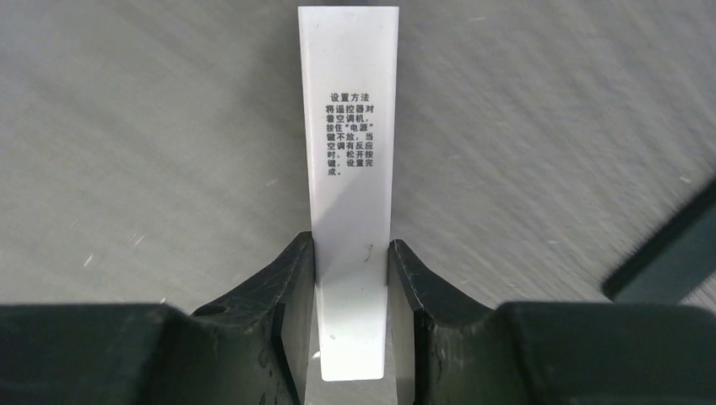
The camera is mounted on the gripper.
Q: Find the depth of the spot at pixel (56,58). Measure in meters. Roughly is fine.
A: 0.13 m
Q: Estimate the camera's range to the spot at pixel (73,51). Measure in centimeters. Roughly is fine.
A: 13 cm
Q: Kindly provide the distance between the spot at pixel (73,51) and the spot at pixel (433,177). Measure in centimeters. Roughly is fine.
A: 14 cm
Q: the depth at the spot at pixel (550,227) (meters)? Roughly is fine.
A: 0.18 m
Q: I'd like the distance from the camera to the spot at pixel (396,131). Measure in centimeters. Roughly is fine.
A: 15 cm
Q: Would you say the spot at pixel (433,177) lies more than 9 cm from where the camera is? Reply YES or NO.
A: YES
